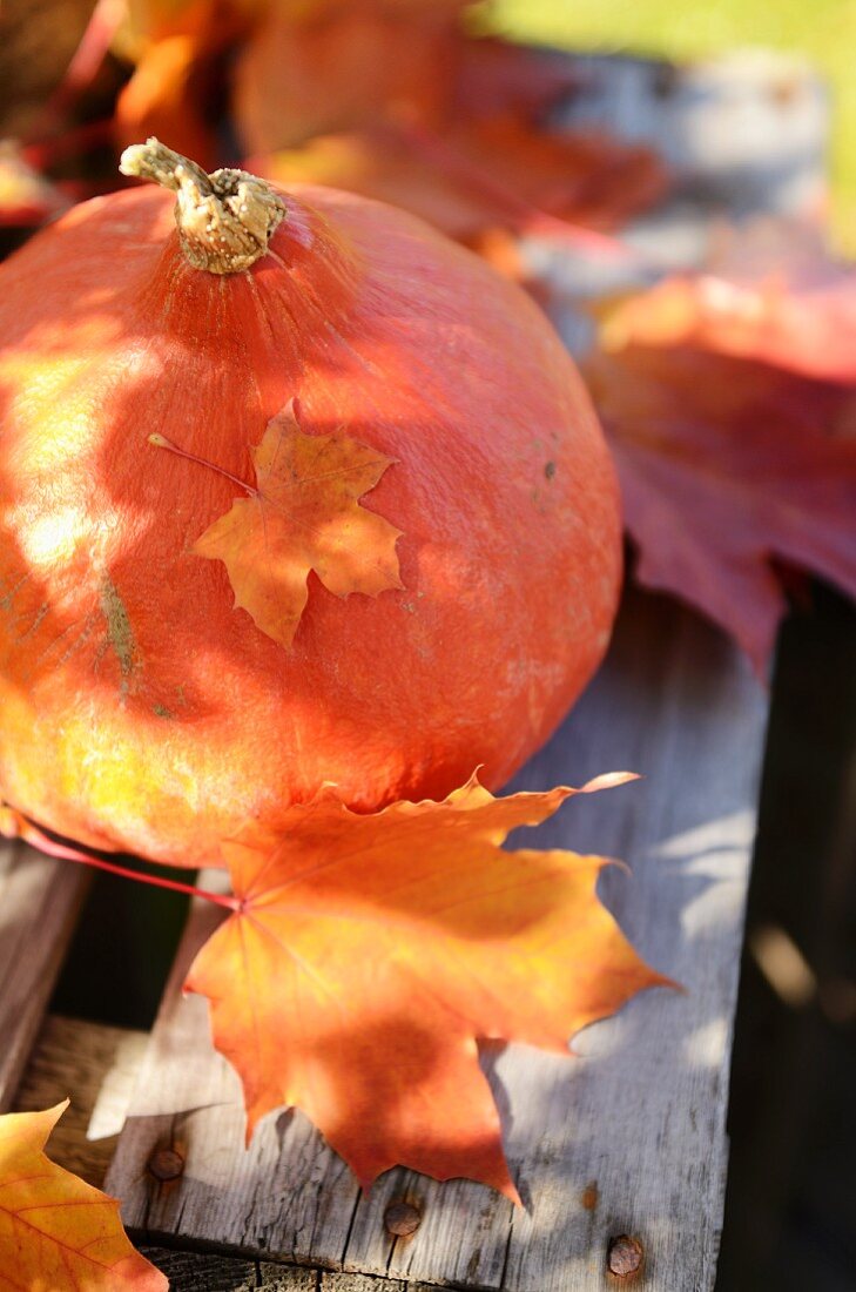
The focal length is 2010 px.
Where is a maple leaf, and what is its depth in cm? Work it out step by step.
Position in the image: (406, 970)
Opposite edges: (221, 1048), (593, 893)
Size in the image = √((593 − 221)² + (1048 − 893)²) = 403 px
True size ≈ 10.8 cm
Depth = focal length × true size ÷ size in the image = 2010 × 10.8 ÷ 403 = 53.9 cm
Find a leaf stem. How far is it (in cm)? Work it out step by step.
Position in the image: (118, 869)
Opposite edges: (20, 836), (236, 906)
Size in the image = √((236 − 20)² + (906 − 836)²) = 227 px
True size ≈ 6.2 cm
Depth = focal length × true size ÷ size in the image = 2010 × 6.2 ÷ 227 = 54.9 cm
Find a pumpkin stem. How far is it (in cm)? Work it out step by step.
Position in the image: (210, 207)
Opposite edges: (132, 146), (267, 249)
Size in the image = √((267 − 132)² + (249 − 146)²) = 170 px
True size ≈ 4.2 cm
Depth = focal length × true size ÷ size in the image = 2010 × 4.2 ÷ 170 = 49.7 cm
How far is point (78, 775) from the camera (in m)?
0.526
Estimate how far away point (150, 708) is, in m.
0.514
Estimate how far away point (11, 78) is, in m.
0.705
